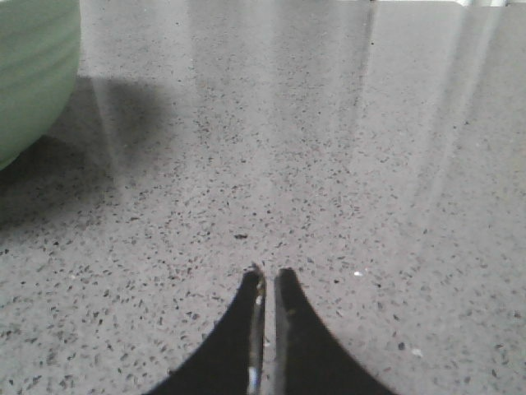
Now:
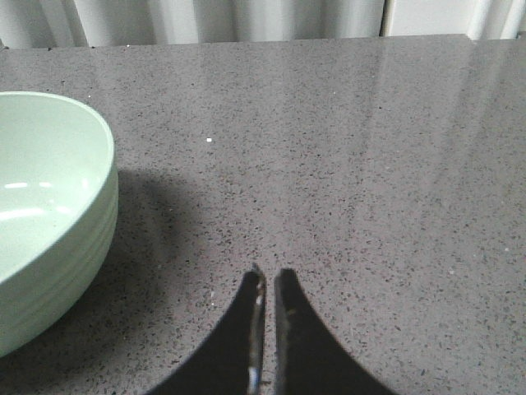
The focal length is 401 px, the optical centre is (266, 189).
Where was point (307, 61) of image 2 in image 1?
[298, 13]
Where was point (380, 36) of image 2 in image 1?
[371, 1]
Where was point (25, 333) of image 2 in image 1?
out of view
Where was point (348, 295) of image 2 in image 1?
[338, 170]
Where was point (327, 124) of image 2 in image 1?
[317, 53]
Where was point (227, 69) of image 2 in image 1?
[214, 15]
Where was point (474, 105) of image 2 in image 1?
[468, 44]
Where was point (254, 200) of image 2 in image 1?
[236, 101]
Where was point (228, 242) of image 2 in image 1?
[205, 130]
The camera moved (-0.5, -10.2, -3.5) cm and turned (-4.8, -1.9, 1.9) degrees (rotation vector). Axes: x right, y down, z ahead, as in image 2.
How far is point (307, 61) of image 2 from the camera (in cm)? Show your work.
Same point in image 1: (298, 13)
Lens distortion: small
Without the rotation = (298, 13) rotated by (4.8, 1.9, -1.9) degrees = (306, -31)
Shift in y = -31 - 61 = -92 px
Pixels from centre = -31 - 189 = -220 px
Depth = (focal length × move down - pixels from centre × move ahead) / shift = (401 × (-10.2) - (-220) × (-3.5)) / (-92) = (-4090.2 - 770) / (-92) = -4860.2 / (-92) = 52.8 cm
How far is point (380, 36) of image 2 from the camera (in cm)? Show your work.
Same point in image 1: (371, 1)
Lens distortion: small
Without the rotation = (371, 1) rotated by (4.8, 1.9, -1.9) degrees = (383, -48)
Shift in y = -48 - 36 = -84 px
Pixels from centre = -48 - 189 = -237 px
Depth = (focal length × move down - pixels from centre × move ahead) / shift = (401 × (-10.2) - (-237) × (-3.5)) / (-84) = (-4090.2 - 829.5) / (-84) = -4919.7 / (-84) = 58.6 cm
